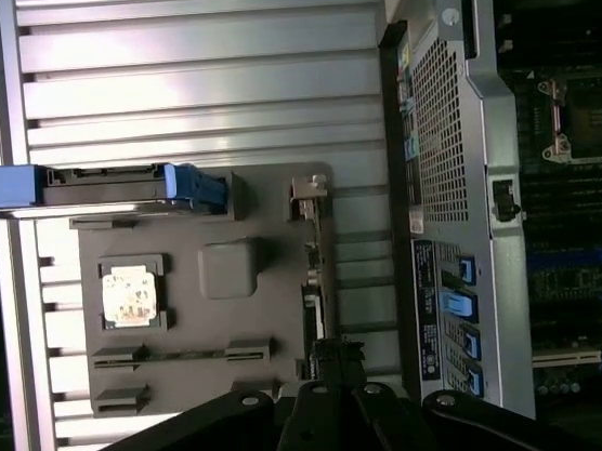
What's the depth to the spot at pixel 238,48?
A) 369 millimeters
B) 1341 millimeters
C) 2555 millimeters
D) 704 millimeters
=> A) 369 millimeters
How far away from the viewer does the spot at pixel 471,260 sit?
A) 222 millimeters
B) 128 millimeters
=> A) 222 millimeters
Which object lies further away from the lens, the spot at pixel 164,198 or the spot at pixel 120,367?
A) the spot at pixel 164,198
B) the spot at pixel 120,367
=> B) the spot at pixel 120,367
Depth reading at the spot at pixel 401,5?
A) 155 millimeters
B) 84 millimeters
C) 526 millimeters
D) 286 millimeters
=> D) 286 millimeters
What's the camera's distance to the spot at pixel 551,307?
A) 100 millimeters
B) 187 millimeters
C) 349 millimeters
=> C) 349 millimeters
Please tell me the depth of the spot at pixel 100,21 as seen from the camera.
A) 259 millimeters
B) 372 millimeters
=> B) 372 millimeters
